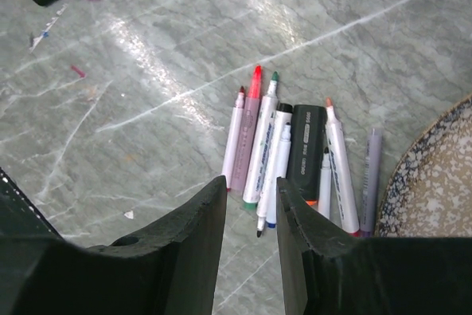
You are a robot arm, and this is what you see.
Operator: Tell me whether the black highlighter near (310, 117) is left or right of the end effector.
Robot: That's right.
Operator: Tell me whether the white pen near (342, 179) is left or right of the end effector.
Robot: That's right.
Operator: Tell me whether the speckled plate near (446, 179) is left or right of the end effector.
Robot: That's right.
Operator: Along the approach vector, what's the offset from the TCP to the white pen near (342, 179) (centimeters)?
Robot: Approx. 5.3 cm.
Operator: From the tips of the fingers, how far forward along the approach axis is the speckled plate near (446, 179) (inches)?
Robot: Still 1.9 in.
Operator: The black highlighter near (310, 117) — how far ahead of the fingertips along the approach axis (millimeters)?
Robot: Still 87 mm.
